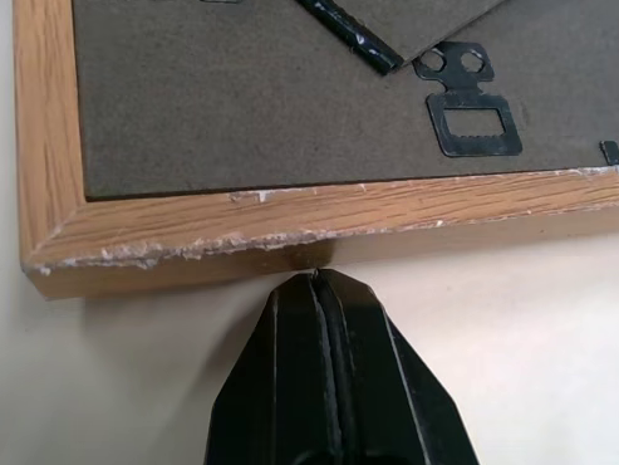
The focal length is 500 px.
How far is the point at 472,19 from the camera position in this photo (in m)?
0.115

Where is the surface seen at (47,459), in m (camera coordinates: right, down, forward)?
(-0.046, 0.040, 0.084)

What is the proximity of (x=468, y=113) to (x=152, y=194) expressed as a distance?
68 millimetres

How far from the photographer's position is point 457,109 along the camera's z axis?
106mm

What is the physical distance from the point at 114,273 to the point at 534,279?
0.329 ft

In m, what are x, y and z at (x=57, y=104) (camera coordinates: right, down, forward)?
(-0.041, -0.021, 0.077)

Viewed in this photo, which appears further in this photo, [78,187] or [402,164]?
[402,164]

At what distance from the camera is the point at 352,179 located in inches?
3.53

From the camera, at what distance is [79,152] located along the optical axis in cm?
7.5

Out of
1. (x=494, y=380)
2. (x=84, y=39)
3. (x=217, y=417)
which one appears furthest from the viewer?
(x=494, y=380)

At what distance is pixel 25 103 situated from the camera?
7.5 cm

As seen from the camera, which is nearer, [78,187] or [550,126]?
[78,187]

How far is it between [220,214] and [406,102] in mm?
47

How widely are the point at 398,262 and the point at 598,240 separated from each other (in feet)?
0.214

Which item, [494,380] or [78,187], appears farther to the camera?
[494,380]

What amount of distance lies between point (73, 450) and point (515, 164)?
0.335 ft

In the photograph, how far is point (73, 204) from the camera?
7.1 cm

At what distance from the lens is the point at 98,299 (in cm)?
9.5

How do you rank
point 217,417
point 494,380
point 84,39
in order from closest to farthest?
point 217,417, point 84,39, point 494,380

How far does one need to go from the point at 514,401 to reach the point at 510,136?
0.190 ft

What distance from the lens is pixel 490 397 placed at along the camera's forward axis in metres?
0.110

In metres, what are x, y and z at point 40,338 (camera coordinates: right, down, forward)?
(-0.051, 0.020, 0.091)

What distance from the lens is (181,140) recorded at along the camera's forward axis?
0.266 ft
